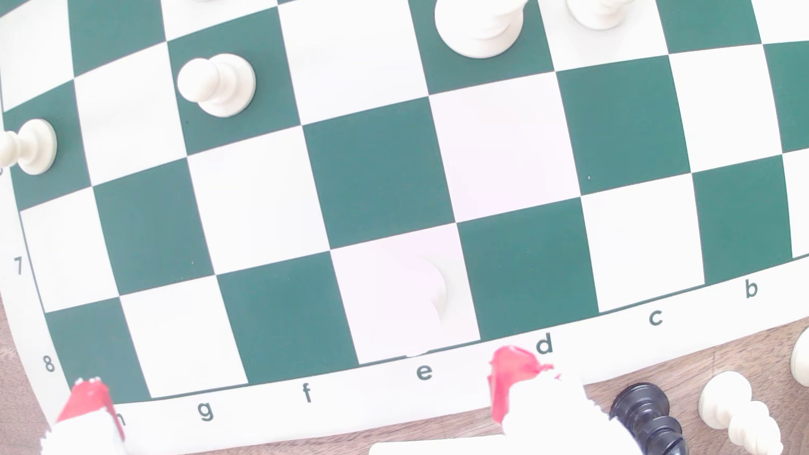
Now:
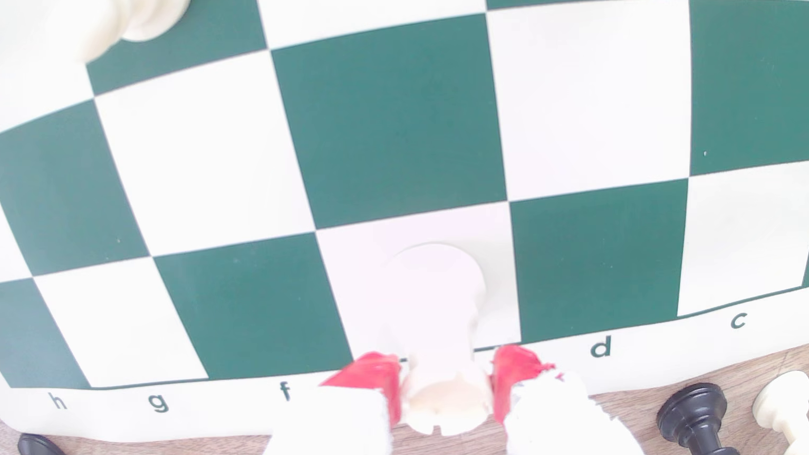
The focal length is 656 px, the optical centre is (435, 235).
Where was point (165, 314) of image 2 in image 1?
[220, 324]
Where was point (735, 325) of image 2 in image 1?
[653, 321]
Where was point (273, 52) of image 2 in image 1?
[304, 127]
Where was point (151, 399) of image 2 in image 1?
[200, 407]
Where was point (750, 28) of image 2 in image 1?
[604, 85]
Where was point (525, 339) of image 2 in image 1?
[483, 337]
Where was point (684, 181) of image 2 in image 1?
[578, 199]
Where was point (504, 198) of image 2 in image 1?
[452, 220]
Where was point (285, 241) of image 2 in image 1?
[309, 259]
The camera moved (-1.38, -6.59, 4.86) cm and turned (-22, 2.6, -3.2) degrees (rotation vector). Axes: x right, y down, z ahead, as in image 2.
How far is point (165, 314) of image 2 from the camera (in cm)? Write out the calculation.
Match in image 1: (220, 324)
Lens distortion: too large to triangulate
Estimated depth ≈ 13.2 cm
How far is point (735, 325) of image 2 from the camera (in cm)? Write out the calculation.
Match in image 1: (653, 321)
Lens distortion: too large to triangulate
Estimated depth ≈ 14.3 cm
